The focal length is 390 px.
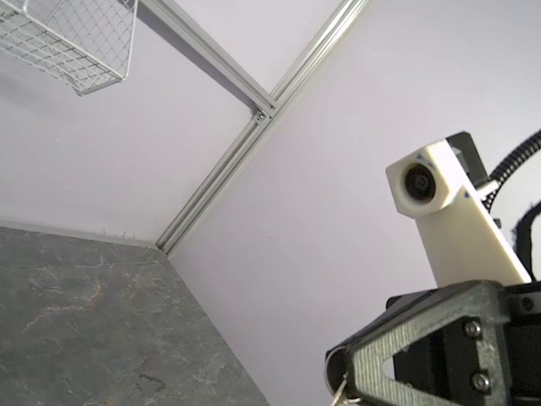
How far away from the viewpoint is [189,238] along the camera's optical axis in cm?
92.5

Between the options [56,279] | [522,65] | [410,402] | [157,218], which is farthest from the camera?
[157,218]

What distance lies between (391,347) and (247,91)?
2.269 feet

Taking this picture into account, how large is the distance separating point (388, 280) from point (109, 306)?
0.488 meters

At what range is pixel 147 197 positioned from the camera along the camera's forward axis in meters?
0.838

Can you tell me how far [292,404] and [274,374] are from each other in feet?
0.212

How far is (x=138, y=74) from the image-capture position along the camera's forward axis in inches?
25.96

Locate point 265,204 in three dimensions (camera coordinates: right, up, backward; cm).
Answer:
(-0.7, -0.5, -86.2)

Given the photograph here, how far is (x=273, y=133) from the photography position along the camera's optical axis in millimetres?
888

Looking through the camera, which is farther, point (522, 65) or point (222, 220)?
point (222, 220)

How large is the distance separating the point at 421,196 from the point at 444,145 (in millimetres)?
27

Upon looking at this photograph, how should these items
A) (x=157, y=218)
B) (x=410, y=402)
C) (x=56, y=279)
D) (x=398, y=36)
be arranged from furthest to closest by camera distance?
(x=157, y=218) → (x=398, y=36) → (x=56, y=279) → (x=410, y=402)

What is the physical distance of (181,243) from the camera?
3.056 ft

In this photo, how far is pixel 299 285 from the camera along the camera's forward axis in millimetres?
791

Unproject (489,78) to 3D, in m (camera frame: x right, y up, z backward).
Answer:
(0.414, 0.218, -0.714)

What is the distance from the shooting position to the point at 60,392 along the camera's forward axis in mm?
459

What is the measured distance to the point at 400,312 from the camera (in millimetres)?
179

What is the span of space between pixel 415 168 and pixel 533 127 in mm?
620

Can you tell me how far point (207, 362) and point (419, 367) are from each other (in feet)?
1.869

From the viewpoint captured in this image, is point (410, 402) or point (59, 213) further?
point (59, 213)

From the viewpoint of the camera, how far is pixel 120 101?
0.667 meters

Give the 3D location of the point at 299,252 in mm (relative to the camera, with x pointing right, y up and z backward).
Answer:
(64, -98, -807)

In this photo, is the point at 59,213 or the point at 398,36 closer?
the point at 59,213
